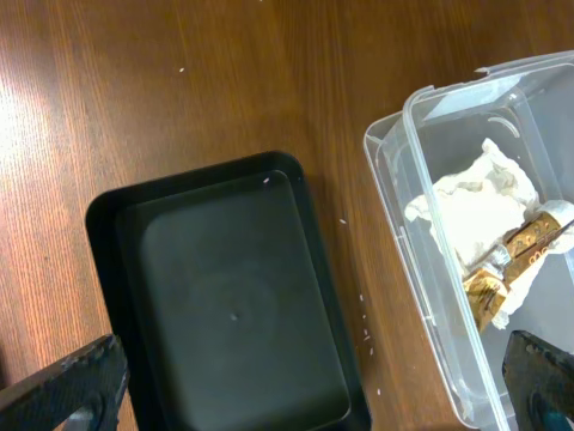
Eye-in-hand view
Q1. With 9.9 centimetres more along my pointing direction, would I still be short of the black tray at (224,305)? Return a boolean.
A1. True

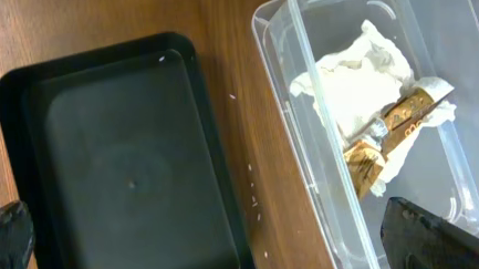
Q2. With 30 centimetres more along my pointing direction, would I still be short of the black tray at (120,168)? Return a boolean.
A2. False

